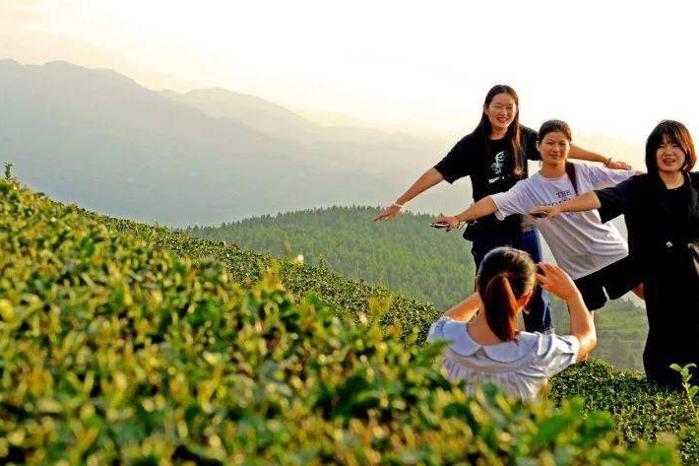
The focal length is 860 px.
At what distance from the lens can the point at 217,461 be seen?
2621 millimetres

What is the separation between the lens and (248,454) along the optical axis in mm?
2607

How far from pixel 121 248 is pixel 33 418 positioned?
2.12 m

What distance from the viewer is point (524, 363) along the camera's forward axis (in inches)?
197

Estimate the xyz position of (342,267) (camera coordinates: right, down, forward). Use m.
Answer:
(-0.34, 1.54, 38.53)

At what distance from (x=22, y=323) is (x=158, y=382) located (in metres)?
0.83

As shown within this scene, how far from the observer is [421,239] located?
148ft

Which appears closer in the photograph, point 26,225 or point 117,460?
point 117,460

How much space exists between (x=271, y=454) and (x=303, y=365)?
0.94 meters

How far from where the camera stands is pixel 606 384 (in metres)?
9.71

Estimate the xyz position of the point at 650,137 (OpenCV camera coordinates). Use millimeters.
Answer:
(2685, -854, 7907)

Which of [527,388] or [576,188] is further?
[576,188]

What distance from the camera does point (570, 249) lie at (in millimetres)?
9136

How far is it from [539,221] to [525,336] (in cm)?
391

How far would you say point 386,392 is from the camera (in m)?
3.22

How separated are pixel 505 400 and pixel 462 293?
36159 mm

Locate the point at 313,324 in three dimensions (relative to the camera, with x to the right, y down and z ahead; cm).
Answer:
(-16, 42, 390)

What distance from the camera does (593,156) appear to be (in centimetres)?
952

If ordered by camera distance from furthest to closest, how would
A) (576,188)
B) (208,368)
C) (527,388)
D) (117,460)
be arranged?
(576,188) → (527,388) → (208,368) → (117,460)

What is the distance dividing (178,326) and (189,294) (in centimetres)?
44

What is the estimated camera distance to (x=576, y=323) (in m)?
5.65

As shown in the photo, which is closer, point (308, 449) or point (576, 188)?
point (308, 449)

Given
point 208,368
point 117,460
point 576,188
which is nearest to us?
point 117,460
